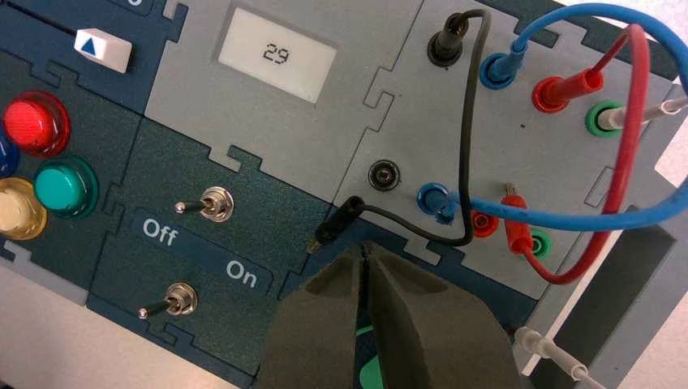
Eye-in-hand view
closer: the surface at 551,140 or the surface at 208,291: The surface at 551,140.
depth of the surface at 138,93: 0.160 m.
estimated 3D distance, the surface at 561,253 to the surface at 551,140: 0.048 m.
the surface at 240,305 z-depth: 0.169 m.
farther of the surface at 322,298 and the surface at 561,253: The surface at 561,253.
the surface at 200,21 depth: 0.152 m.
